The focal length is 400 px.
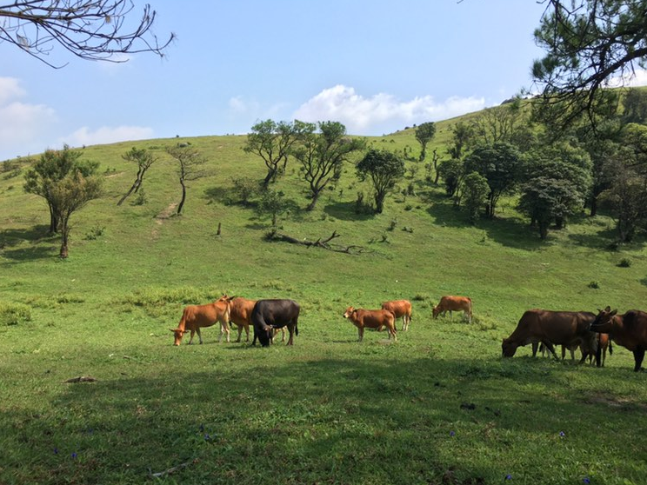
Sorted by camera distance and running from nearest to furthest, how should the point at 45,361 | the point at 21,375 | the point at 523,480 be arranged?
the point at 523,480 < the point at 21,375 < the point at 45,361

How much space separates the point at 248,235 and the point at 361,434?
117 feet

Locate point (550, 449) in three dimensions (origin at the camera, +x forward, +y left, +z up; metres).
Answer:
(5.58, -3.17, -2.89)

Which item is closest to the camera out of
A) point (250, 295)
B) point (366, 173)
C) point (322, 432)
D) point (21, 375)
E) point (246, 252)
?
point (322, 432)

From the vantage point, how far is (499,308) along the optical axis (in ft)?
86.2

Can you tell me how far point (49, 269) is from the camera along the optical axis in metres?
29.0

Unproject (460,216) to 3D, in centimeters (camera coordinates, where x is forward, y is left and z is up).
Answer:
(5165, -1766, 331)

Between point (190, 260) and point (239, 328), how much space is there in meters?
18.8

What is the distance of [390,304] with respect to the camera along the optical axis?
1947cm

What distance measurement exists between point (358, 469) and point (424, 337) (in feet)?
43.7

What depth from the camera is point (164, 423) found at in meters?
6.12

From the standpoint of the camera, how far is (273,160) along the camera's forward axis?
190 feet

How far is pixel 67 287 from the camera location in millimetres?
25340

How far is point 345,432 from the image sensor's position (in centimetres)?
595

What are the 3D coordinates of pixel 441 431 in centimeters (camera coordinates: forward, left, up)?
(610, -179, -288)

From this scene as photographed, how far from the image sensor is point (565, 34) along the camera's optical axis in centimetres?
884

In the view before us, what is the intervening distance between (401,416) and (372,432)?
2.86ft

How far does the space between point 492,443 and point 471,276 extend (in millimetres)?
30518

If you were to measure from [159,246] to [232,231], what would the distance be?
24.9 ft

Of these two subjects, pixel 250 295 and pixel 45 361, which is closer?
pixel 45 361

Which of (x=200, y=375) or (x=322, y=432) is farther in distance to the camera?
(x=200, y=375)

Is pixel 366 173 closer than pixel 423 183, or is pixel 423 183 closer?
pixel 366 173

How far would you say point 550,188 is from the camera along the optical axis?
46.9 meters
